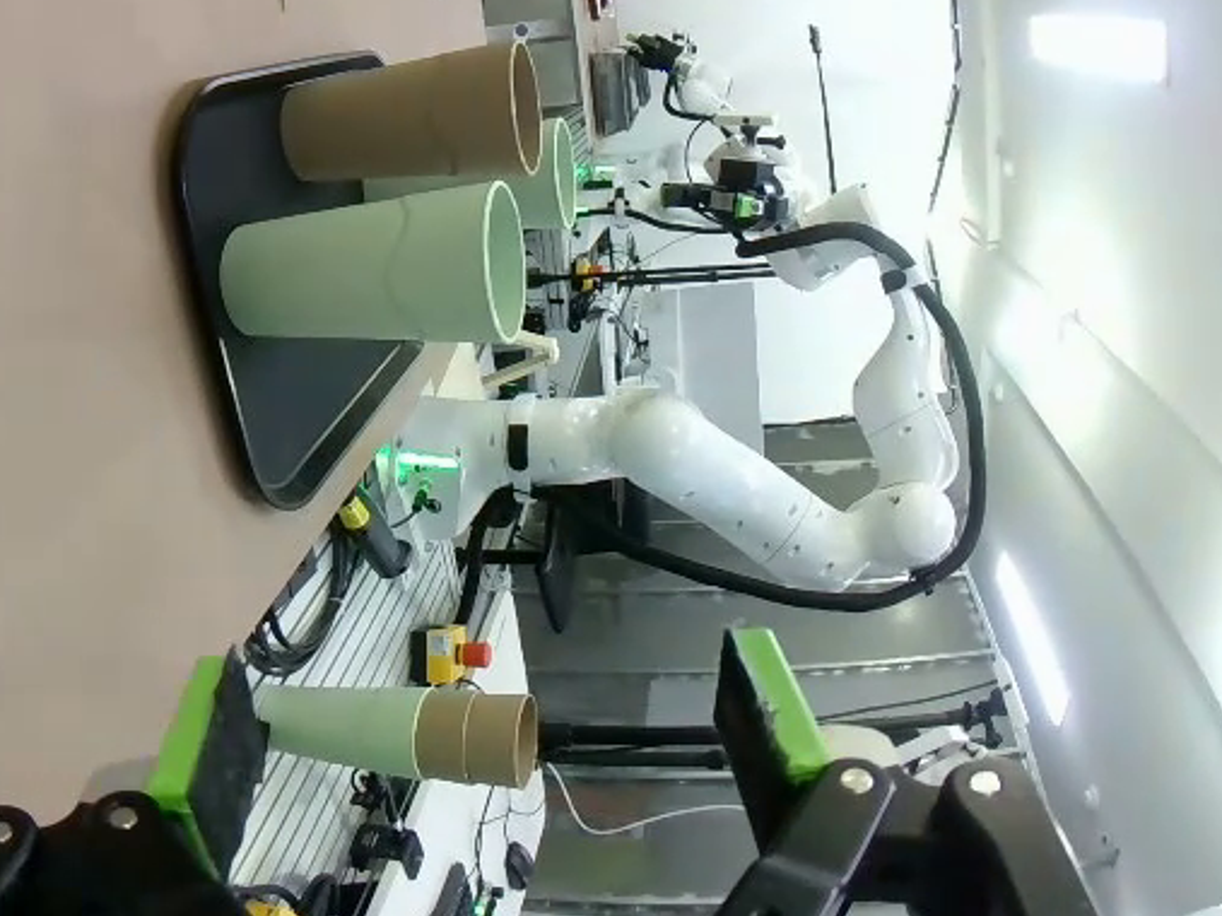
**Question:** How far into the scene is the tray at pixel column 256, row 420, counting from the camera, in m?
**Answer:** ~0.520 meters.

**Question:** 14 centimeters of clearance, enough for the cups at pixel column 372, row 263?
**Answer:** Yes.

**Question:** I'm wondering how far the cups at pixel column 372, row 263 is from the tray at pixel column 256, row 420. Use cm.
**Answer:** ~15.0 centimeters.

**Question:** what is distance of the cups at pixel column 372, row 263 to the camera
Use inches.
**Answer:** ~16.9 inches.

